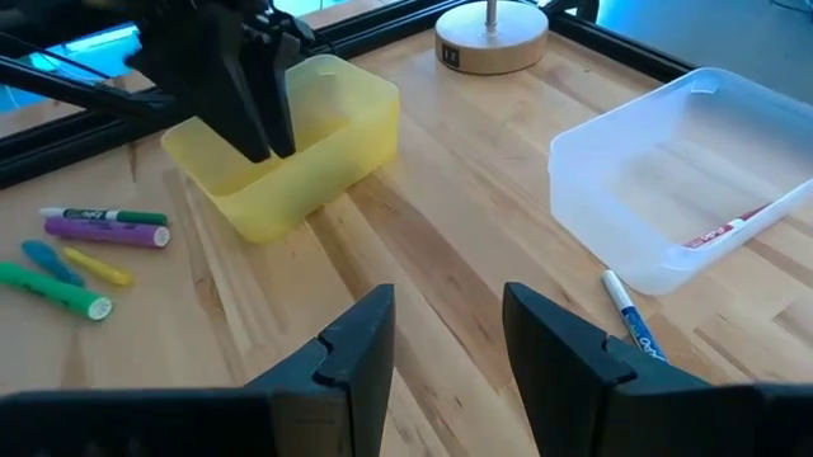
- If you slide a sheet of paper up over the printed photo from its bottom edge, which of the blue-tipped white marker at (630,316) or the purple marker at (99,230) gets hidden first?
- the blue-tipped white marker
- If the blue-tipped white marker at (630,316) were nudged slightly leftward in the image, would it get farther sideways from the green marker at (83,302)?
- no
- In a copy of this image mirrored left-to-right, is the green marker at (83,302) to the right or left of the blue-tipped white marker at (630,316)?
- right
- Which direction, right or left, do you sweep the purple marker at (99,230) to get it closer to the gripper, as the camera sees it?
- right
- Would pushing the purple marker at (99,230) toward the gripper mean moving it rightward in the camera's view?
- yes
